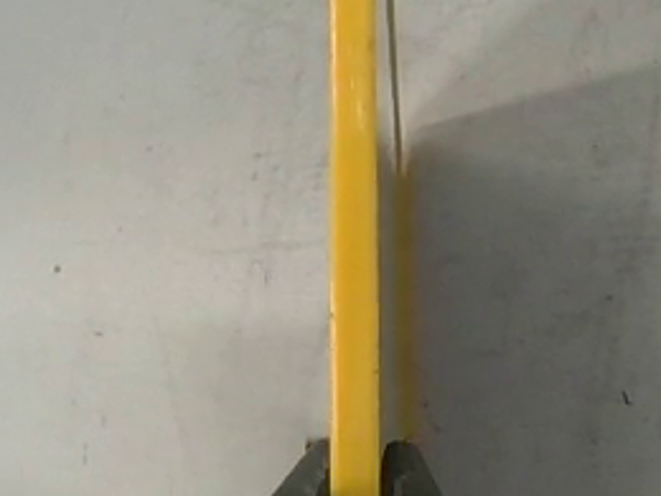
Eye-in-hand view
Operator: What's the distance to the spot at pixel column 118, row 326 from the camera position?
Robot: Close to 49.0 cm.
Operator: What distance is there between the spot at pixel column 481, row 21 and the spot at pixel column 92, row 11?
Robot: 30.6 cm
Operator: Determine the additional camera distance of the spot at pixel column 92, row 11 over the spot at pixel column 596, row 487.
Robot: The spot at pixel column 92, row 11 sits 31.1 cm further back.
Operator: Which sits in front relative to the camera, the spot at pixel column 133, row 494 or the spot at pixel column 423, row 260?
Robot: The spot at pixel column 423, row 260, I think.
